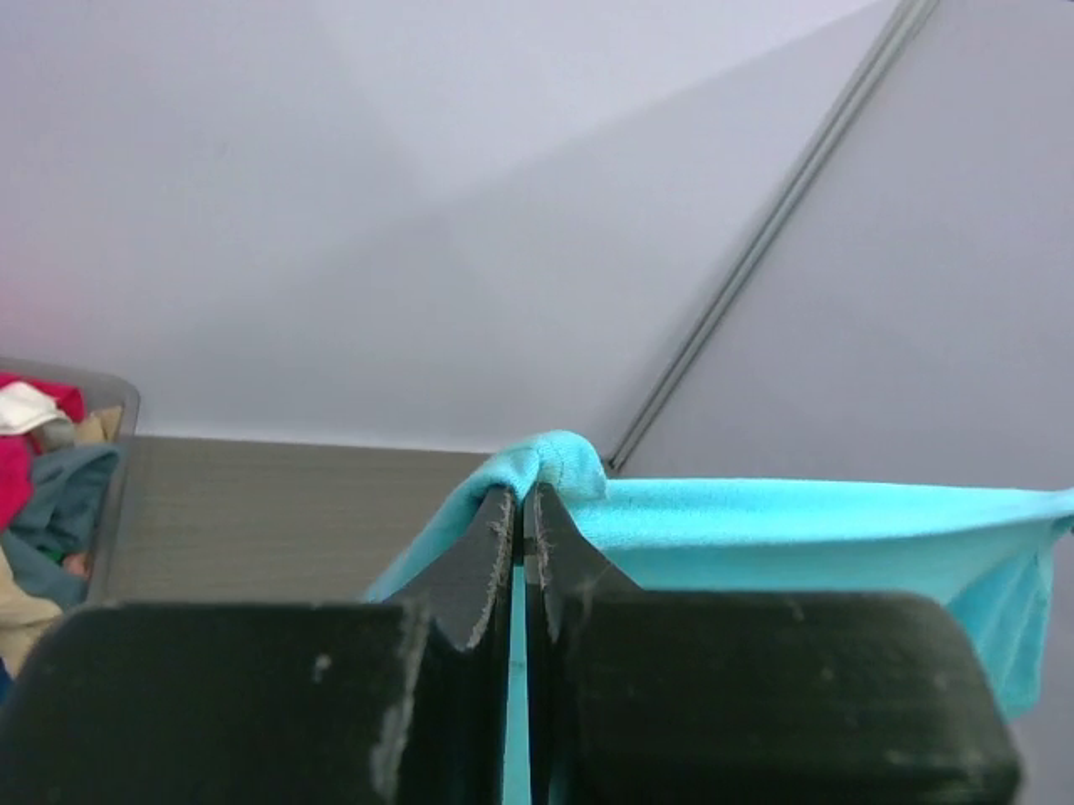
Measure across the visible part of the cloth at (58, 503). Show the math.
Physical size: about 12.7 cm
Opposite edges: (35, 594), (72, 448)
Apparent size = sqrt((72 - 35)^2 + (594 - 448)^2) = 151 px
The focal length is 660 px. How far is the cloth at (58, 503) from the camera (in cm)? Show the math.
Depth = focal length * physical size / apparent size = 660 * 12.7 / 151 = 55.5 cm
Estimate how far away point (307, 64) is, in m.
0.66
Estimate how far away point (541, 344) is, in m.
1.06
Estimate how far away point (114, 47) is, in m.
0.59
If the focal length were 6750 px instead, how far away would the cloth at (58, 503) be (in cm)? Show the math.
Depth = focal length * physical size / apparent size = 6750 * 12.7 / 151 = 567.7 cm
